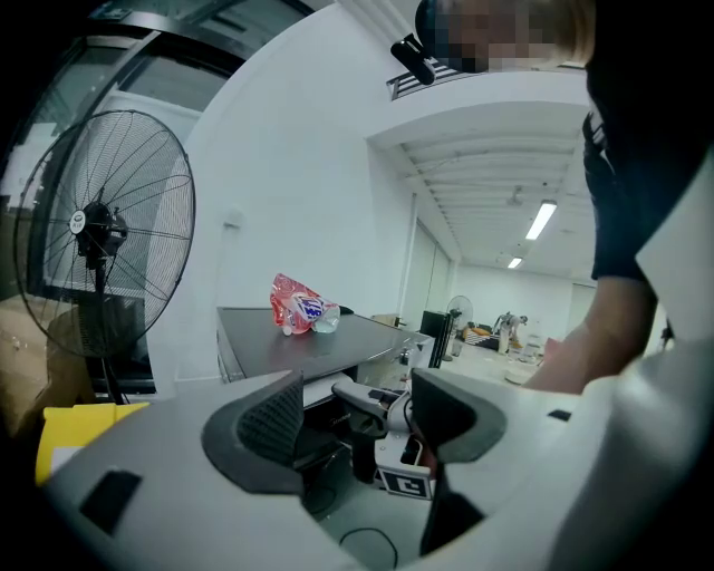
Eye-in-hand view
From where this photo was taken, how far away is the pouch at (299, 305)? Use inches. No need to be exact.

19 inches.

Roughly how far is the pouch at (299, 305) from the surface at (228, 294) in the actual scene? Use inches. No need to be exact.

23 inches.

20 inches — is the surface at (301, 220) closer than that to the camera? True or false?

False.

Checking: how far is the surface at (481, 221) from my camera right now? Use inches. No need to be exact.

105 inches.

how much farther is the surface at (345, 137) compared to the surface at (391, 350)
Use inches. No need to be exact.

26 inches.

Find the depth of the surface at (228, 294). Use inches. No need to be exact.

30 inches.

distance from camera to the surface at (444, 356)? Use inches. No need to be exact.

116 inches.

